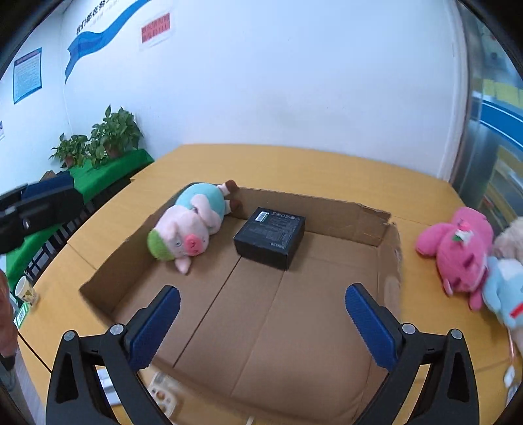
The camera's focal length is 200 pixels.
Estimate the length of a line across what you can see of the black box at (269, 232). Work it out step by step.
Real size ≈ 10.6 cm
Edges: (259, 263), (277, 211)
Size in the image = √((277 - 259)² + (263 - 211)²) = 55 px
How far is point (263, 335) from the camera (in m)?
0.26
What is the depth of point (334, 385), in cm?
19.1
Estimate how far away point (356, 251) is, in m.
0.36
